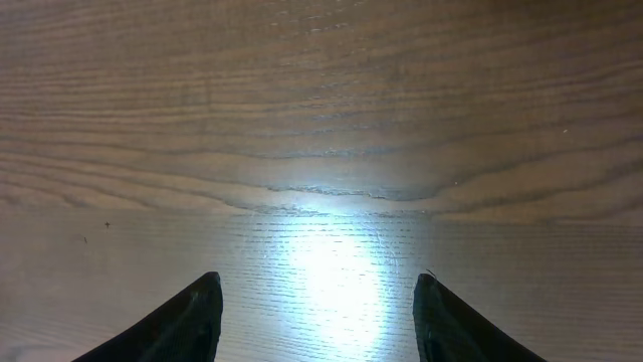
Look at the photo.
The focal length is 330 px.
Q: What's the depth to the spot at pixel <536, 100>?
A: about 19.8cm
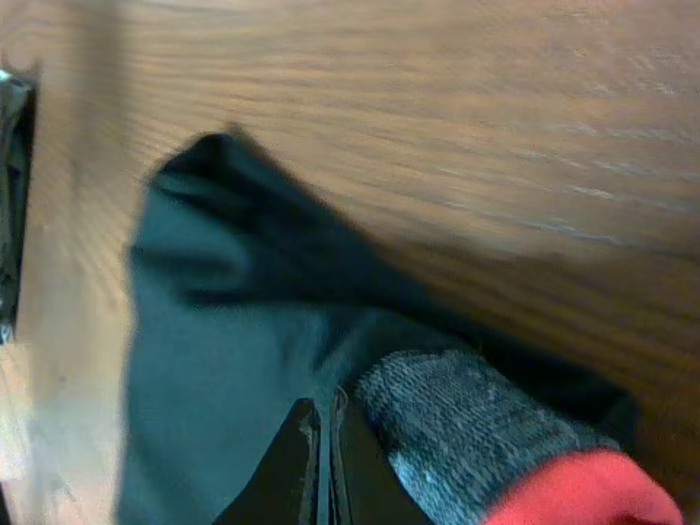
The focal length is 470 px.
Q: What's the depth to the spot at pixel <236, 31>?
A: about 21.1cm
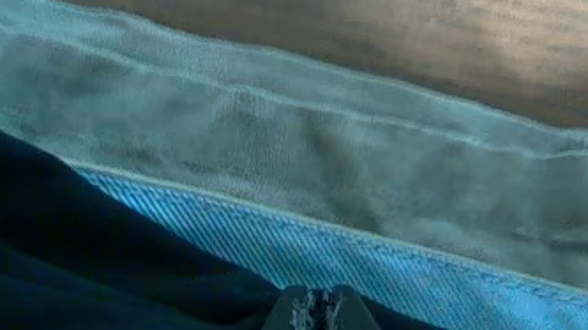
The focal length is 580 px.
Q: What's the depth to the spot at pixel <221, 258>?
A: about 12.1cm
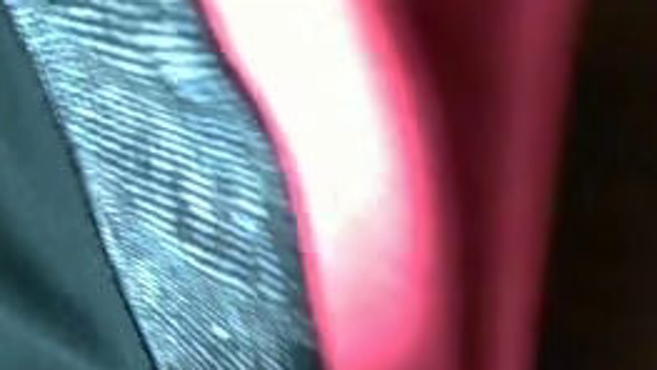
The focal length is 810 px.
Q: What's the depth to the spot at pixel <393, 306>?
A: about 7.6cm
